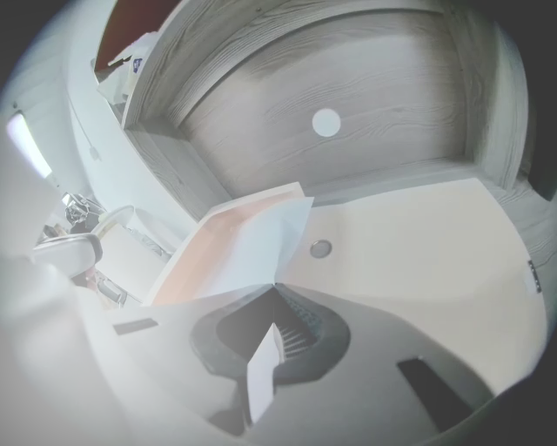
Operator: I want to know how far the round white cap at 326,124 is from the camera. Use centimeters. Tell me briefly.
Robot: Its depth is about 19.2 centimetres.
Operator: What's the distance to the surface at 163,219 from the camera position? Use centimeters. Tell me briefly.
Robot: Maybe 71.9 centimetres.
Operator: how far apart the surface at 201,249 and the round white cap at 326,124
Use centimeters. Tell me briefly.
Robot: ~32.8 centimetres
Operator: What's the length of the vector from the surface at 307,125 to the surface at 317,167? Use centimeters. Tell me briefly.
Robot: They're about 8.5 centimetres apart.
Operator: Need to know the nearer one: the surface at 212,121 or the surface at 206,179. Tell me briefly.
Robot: The surface at 212,121 sits closer.
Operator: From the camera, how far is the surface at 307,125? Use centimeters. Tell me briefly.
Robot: 20.3 centimetres, roughly.
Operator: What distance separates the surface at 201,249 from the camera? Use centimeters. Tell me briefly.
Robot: The camera is 23.3 centimetres from the surface at 201,249.
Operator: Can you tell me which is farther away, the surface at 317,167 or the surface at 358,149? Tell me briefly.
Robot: The surface at 317,167, by depth.
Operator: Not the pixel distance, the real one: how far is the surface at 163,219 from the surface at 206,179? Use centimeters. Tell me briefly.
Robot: Around 70.5 centimetres.
